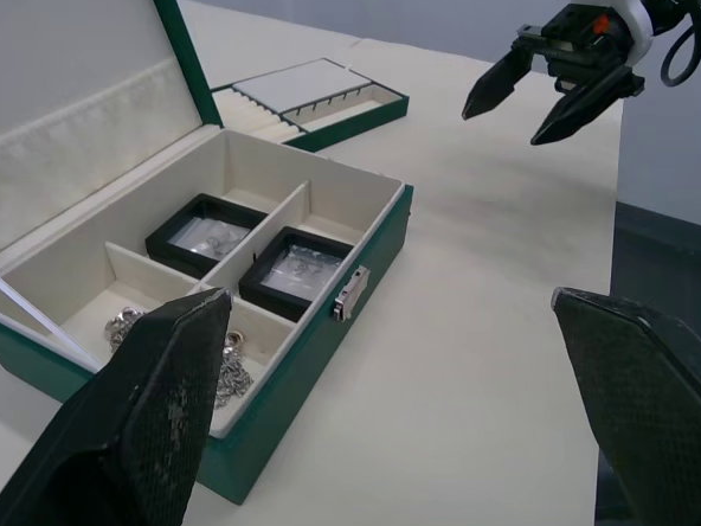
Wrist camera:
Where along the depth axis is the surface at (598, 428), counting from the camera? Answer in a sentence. The z-distance from the camera to the surface at (598, 428) is 8.3 centimeters.
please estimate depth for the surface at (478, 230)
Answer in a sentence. Seen from the camera, the surface at (478, 230) lies at a depth of 39.6 centimeters.
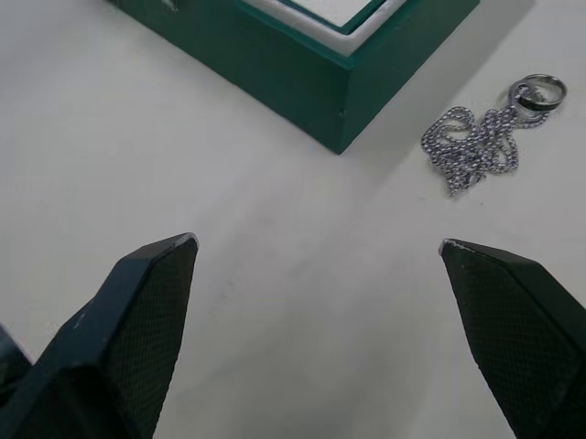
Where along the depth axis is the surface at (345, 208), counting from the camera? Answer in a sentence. The z-distance from the camera to the surface at (345, 208) is 15.6 centimeters.
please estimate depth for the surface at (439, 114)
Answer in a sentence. Seen from the camera, the surface at (439, 114) lies at a depth of 17.3 centimeters.
